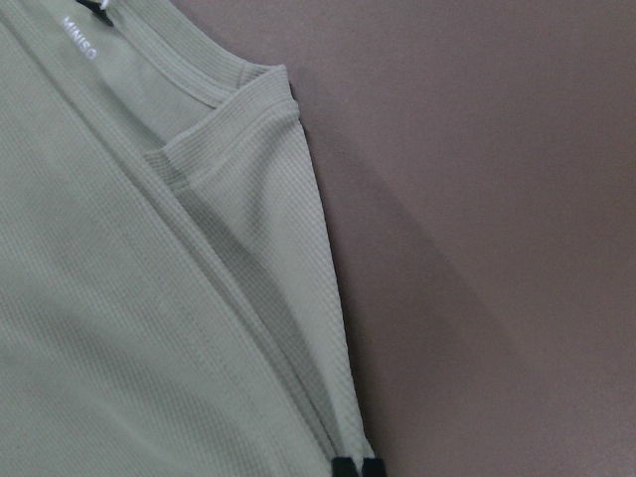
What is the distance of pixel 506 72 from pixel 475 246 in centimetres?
7.9

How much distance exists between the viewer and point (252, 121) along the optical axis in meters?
0.207

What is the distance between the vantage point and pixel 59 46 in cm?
21.9

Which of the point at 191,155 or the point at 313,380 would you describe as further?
the point at 191,155

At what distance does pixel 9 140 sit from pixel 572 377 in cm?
27.5

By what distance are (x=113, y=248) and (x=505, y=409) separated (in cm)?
18.2

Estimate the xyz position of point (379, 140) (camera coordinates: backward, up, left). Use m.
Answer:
(-0.203, 0.043, -0.026)

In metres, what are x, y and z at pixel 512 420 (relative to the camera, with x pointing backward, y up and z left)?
(-0.191, -0.077, -0.080)

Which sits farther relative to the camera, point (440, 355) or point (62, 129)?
point (62, 129)

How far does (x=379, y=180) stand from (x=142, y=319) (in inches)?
4.65

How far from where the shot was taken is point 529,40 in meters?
0.203

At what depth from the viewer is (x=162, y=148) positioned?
211 millimetres

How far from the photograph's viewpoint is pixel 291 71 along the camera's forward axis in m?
0.207

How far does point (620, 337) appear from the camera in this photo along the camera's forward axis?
0.191 metres

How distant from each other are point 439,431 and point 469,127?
0.131 metres

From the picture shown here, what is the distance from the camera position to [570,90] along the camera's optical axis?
200mm

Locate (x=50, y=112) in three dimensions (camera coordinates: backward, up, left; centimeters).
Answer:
(-21.7, 5.9, 12.7)

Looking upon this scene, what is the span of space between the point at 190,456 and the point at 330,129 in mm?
152

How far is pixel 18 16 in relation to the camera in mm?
220

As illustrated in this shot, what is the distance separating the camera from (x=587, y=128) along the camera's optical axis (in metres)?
0.198
